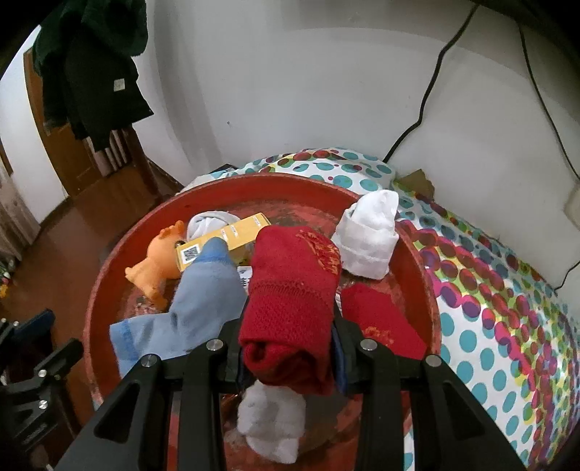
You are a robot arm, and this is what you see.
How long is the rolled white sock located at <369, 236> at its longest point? 3.2 inches
